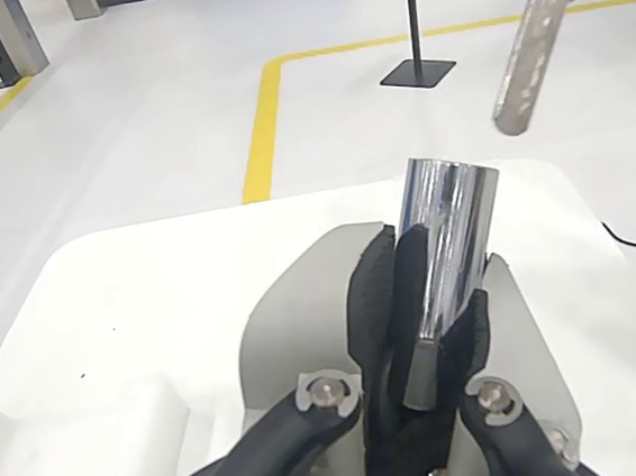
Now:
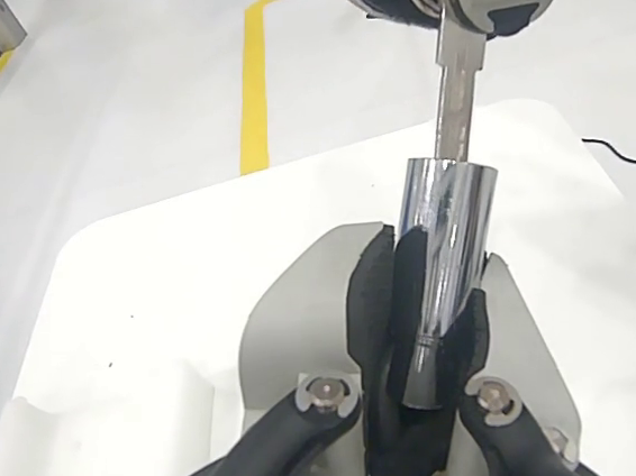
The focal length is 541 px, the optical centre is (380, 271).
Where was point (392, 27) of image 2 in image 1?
[404, 95]
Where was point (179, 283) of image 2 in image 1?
[167, 301]
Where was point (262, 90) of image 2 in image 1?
[271, 140]
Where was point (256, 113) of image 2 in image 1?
[263, 161]
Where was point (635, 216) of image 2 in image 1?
out of view
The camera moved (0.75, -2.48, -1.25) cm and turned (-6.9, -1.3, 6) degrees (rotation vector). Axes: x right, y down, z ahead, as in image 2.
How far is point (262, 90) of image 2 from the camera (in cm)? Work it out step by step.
In image 1: (271, 140)
Lens distortion: small
Corrected for the turn = (271, 140) rotated by (6.9, 1.3, -6) degrees = (263, 82)
Shift in y = 82 - 90 = -8 px, too small to triangulate
Depth: about 213.7 cm
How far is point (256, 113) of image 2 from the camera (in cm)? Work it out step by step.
In image 1: (263, 161)
Lens distortion: small
Corrected for the turn = (263, 161) rotated by (6.9, 1.3, -6) degrees = (258, 105)
Shift in y = 105 - 113 = -8 px, too small to triangulate
Depth: about 202.8 cm
